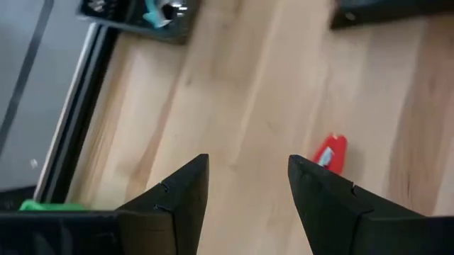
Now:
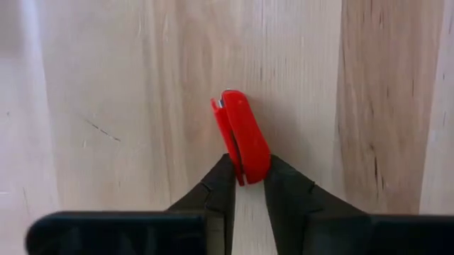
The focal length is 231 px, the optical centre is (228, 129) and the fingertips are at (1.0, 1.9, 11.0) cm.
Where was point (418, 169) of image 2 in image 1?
[434, 194]
